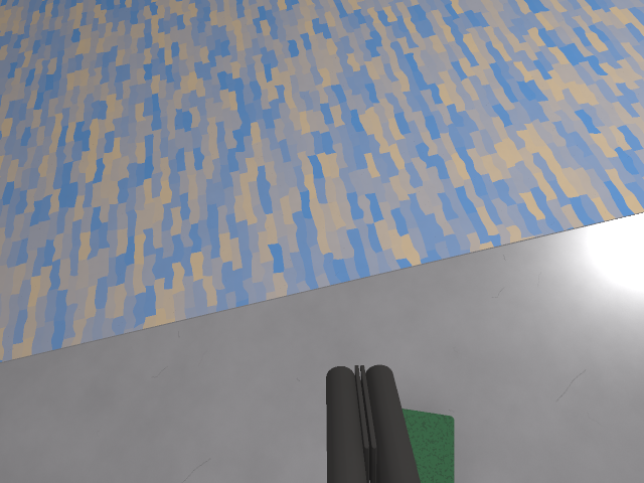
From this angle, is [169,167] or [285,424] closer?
[285,424]

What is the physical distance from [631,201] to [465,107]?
2.071 feet

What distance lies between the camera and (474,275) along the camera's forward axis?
15.53 inches

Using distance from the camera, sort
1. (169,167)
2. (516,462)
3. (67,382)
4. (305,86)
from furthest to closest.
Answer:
(305,86) → (169,167) → (67,382) → (516,462)

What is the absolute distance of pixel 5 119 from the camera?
1682 millimetres

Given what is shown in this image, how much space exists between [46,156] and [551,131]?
1.947 metres

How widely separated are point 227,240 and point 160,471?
1.004m

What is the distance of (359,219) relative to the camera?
4.255ft

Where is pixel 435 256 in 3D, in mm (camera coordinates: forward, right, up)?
(1215, 357, -46)

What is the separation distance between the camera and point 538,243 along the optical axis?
1.321 ft

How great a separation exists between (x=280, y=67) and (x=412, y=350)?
1566 mm

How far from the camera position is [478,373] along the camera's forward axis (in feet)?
1.160

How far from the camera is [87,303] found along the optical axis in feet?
4.132

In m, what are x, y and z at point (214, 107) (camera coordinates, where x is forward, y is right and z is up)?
(1.591, -0.443, 0.555)

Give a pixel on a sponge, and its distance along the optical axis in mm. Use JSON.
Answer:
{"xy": [432, 445], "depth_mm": 305}

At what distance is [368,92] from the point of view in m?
1.545

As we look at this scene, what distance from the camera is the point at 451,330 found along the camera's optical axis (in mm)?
373
